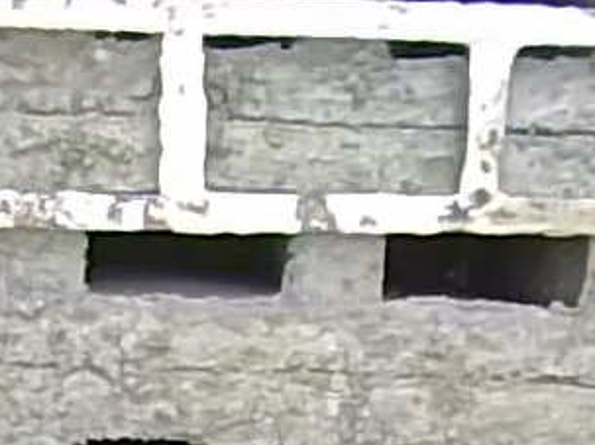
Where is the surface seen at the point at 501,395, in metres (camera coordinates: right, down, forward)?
(0.080, 0.068, 0.479)

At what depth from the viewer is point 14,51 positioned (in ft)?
1.486

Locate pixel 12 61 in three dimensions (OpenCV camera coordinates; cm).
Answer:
(-10.6, -6.0, 45.4)

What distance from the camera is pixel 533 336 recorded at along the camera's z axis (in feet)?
1.588

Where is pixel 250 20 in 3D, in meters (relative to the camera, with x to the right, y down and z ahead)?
(-0.017, -0.073, 0.443)

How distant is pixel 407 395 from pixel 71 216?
0.482ft

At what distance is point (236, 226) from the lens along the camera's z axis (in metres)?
0.450

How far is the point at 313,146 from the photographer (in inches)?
18.38

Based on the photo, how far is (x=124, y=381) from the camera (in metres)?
0.455

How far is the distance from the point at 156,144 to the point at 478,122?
0.399ft

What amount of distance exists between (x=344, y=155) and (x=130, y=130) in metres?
0.082

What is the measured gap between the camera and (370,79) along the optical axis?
0.468m

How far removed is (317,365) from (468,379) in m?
0.061

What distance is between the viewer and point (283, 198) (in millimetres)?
456

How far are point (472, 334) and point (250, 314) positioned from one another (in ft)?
0.290

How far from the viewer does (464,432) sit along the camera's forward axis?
47.7 cm

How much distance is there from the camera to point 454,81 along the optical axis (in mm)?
472

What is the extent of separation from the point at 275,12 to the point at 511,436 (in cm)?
18.9
